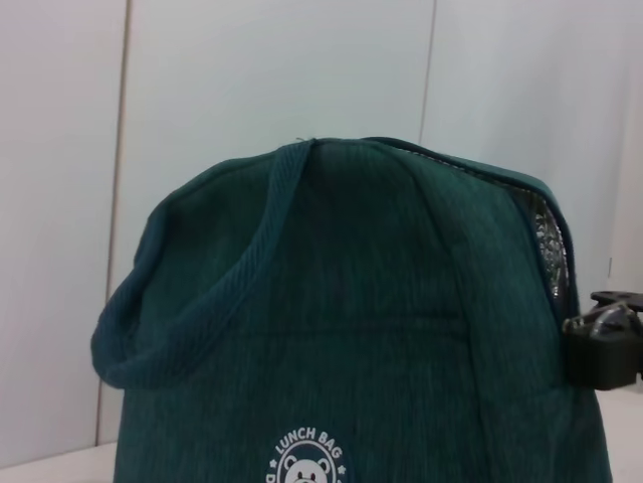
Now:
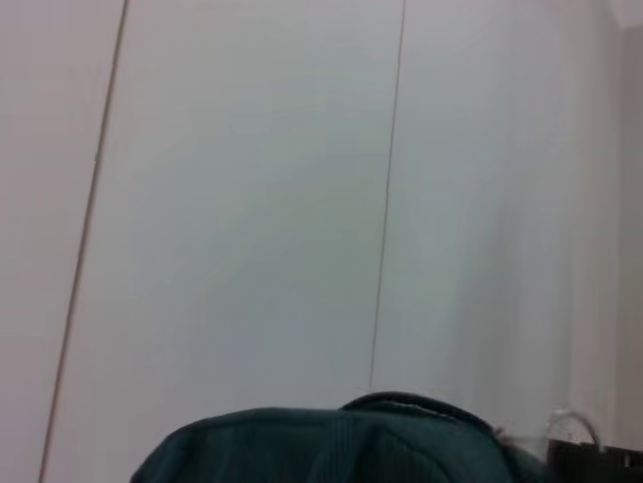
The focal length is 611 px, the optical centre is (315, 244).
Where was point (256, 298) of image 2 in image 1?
[301, 110]
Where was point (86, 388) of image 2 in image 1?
[146, 192]
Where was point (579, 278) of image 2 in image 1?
[636, 97]
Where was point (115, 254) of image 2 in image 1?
[158, 59]
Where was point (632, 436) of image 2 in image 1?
out of view
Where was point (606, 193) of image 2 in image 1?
out of view
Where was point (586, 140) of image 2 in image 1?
out of view
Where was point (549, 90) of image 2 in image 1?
out of view
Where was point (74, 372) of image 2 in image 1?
[133, 177]
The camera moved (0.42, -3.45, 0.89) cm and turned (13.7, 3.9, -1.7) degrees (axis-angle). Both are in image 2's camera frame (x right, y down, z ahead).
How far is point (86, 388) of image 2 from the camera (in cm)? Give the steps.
Same point in image 1: (146, 192)
Lens distortion: small
With the camera's turn undone = (146, 192) rotated by (-13.7, -3.9, 1.7) degrees = (98, 334)
Shift in y = 334 - 388 = -54 px
Pixels from centre = 334 - 244 = 90 px
Depth = (focal length × move down - pixels from centre × move ahead) / shift = (611 × (-3.45) - 90 × 0.89) / (-54) = (-2107.95 - 80.1) / (-54) = -2188.05 / (-54) = 40.5 cm
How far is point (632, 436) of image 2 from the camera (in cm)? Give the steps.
Same point in image 1: out of view, so can't triangulate
Estimated depth ≈ 117.8 cm
